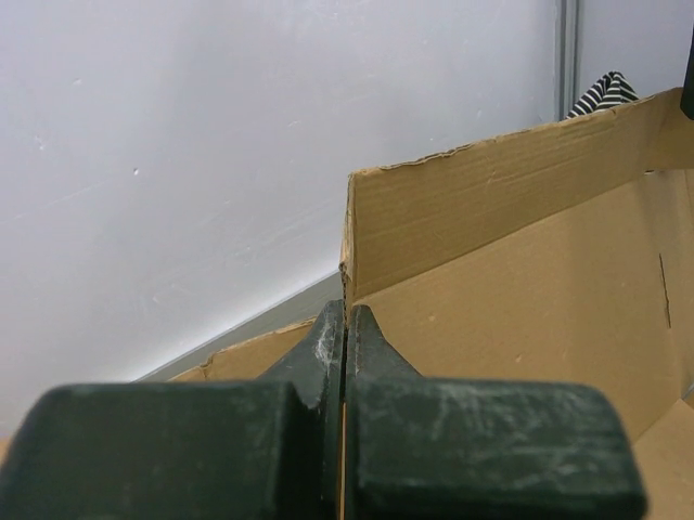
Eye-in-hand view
Q: Depth reading at the surface at (398,198) in millimeters?
A: 166
Q: Work out how far the surface at (398,198) is from the surface at (339,338). Report lengths in millimeters.
A: 76
Q: the depth at the surface at (640,73) in millimeters?
A: 649
Q: i need the depth for the surface at (587,373)
Report lengths in millimeters.
A: 274
Q: How far from the camera would you say the surface at (311,121) is in millimeters?
A: 554
Q: Is it the surface at (339,338) or the surface at (448,73) that's farther from the camera?
A: surface at (448,73)
